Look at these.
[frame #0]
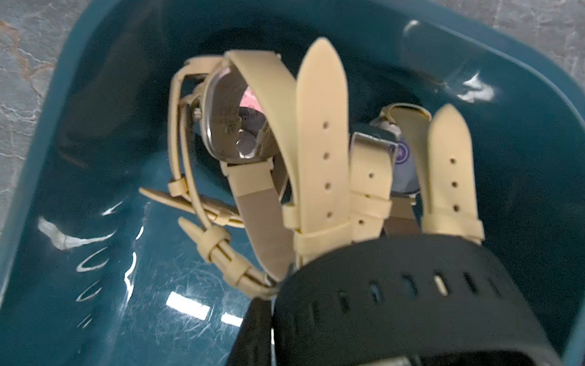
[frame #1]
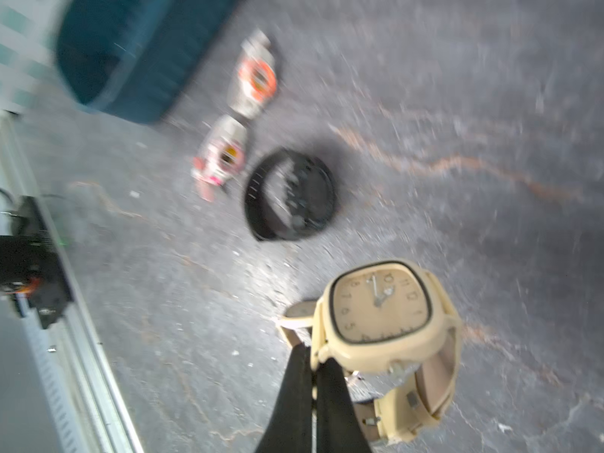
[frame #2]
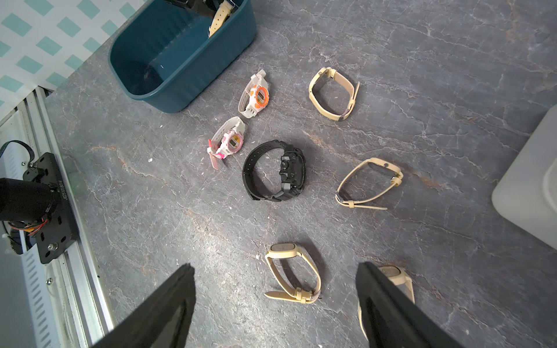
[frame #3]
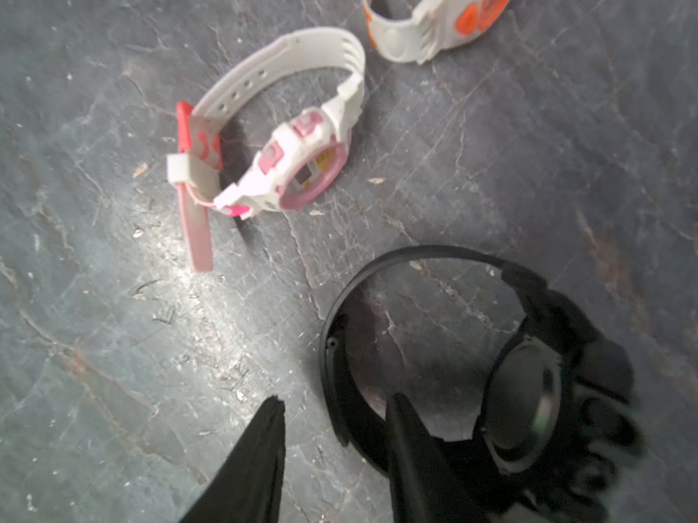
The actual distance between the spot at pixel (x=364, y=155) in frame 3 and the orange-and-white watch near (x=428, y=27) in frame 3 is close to 0.039m.
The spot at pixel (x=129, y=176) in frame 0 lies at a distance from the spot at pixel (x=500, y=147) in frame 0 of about 0.147m.
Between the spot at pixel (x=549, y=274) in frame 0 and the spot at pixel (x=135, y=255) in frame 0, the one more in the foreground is the spot at pixel (x=549, y=274) in frame 0.
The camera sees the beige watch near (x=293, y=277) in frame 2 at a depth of 0.236m.
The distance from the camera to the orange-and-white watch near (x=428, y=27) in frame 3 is 0.084m.
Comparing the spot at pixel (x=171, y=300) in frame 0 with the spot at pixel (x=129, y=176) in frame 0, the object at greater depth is the spot at pixel (x=171, y=300) in frame 0.
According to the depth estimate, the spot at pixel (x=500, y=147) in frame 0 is 0.120m from the camera.
